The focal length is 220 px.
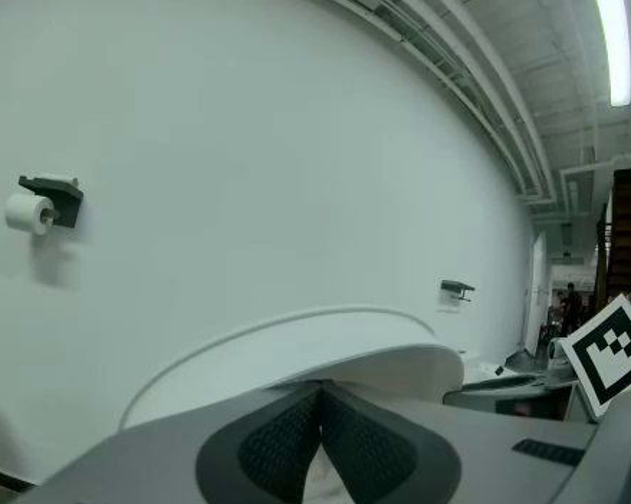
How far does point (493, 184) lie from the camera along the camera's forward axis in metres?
1.730

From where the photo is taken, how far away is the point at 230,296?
58.5cm

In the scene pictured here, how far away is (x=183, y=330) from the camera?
20.18 inches

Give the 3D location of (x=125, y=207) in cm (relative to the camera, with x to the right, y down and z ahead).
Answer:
(-49.4, -12.8, 46.2)

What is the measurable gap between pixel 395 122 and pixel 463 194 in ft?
2.439

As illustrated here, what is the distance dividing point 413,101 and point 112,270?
63.46 inches

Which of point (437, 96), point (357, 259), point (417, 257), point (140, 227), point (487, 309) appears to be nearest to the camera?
point (140, 227)

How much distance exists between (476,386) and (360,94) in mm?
1142

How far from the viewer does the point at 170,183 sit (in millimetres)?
523

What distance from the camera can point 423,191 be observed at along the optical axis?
1073mm

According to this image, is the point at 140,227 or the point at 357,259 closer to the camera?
the point at 140,227

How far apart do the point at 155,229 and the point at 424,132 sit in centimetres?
139.8

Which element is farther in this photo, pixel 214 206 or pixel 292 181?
pixel 292 181

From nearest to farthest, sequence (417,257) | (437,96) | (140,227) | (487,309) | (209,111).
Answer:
(140,227)
(209,111)
(417,257)
(437,96)
(487,309)

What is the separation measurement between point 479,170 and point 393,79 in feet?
3.600

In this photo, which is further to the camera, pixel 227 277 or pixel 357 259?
pixel 357 259

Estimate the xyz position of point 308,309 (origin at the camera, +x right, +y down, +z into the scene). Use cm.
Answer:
(-2.4, 19.1, 70.3)

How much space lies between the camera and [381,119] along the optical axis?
0.954 meters

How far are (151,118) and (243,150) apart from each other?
0.965 feet

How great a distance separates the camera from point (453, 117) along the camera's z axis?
140.2 cm

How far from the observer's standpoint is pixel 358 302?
2.666ft

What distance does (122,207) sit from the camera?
0.459 m

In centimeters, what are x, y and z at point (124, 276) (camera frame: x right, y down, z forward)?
(-49.2, 5.2, 45.1)
